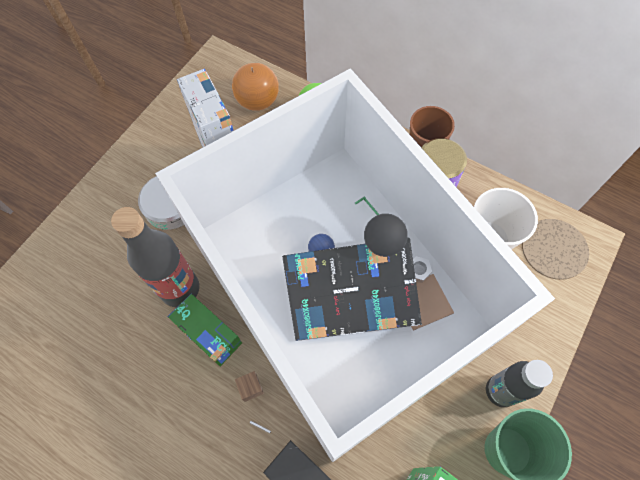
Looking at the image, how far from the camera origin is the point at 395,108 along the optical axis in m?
1.40

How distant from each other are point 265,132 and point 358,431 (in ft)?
1.30

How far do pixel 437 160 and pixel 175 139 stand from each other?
0.44 m

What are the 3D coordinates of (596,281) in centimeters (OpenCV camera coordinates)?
(40.8, 6.1, 78.1)

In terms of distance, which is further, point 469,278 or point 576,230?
point 576,230

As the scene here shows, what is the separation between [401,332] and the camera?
750 mm

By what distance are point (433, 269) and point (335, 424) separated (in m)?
0.26

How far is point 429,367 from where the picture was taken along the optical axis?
73.0 cm

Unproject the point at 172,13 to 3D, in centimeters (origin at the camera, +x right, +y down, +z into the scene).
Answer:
(-60.9, -93.5, 218.3)

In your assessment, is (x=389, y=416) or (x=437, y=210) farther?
(x=437, y=210)

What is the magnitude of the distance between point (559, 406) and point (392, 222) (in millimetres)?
1177

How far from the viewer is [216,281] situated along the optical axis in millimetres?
788

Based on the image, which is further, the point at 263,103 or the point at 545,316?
the point at 263,103

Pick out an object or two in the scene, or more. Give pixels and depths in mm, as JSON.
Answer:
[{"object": "cup", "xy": [508, 215], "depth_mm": 788}, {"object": "ball", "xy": [385, 235], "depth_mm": 661}]

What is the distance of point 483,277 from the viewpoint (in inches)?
27.09

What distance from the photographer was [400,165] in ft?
2.38

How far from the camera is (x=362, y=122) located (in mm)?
759

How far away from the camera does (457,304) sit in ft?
2.51
